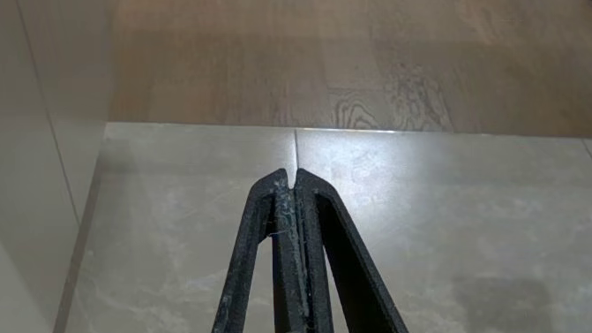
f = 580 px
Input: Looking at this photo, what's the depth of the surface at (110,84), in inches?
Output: approx. 42.6 in
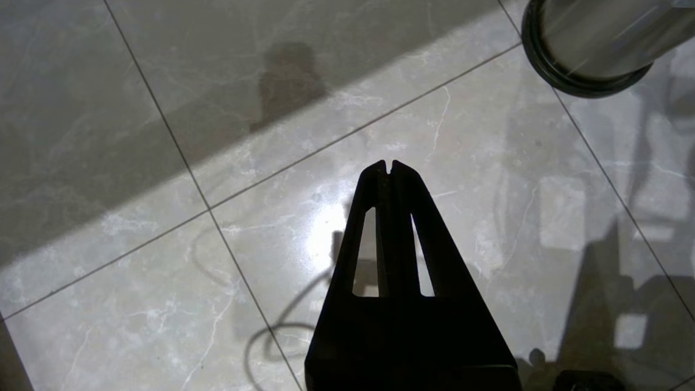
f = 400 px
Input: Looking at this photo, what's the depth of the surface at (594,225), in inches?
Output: approx. 25.8 in
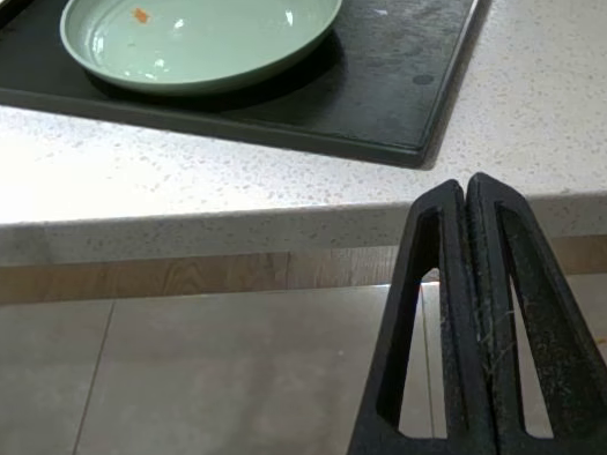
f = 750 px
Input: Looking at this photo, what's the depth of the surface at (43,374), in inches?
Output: approx. 57.5 in
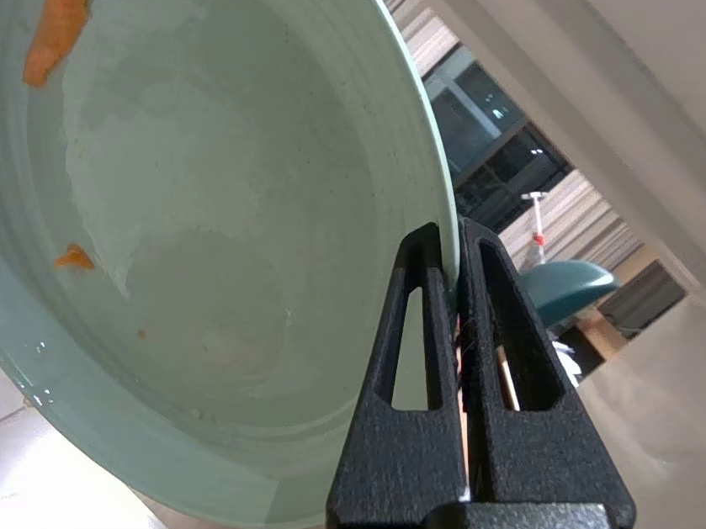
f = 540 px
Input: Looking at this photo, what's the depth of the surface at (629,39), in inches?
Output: approx. 12.4 in
